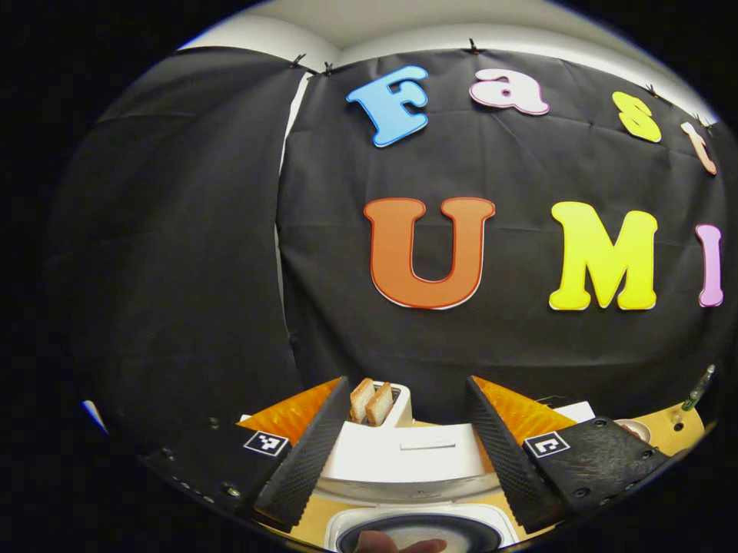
The actual distance between the spot at [319, 274] and the spot at [425, 288] is close to 0.278 metres.
Judging by eye, the spot at [425, 288] is 0.553 metres from the camera.
The camera depth at the spot at [440, 168] is 0.515 metres.
In camera coordinates, the spot at [596, 374] has a depth of 0.364 metres.
Straight-line distance, the spot at [489, 290] to the spot at [596, 374]: 0.407 metres.
The camera is separated from the spot at [350, 147] by 0.597 metres.
